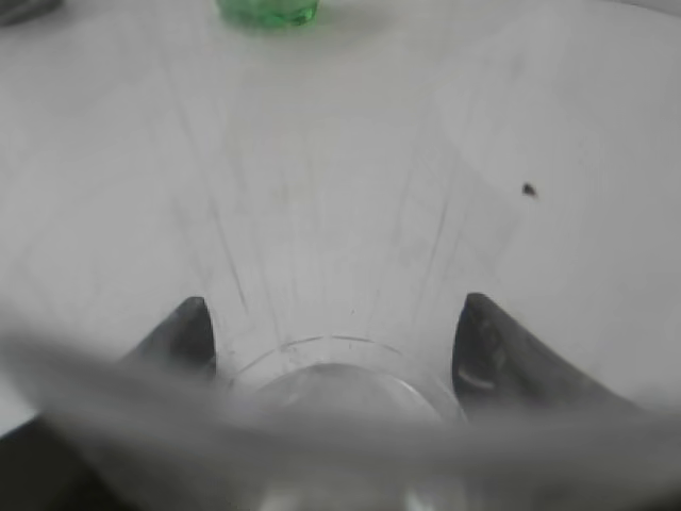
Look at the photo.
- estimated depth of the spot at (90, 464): 2.6 inches
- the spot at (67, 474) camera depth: 2.4 inches
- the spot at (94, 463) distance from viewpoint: 2.6 inches
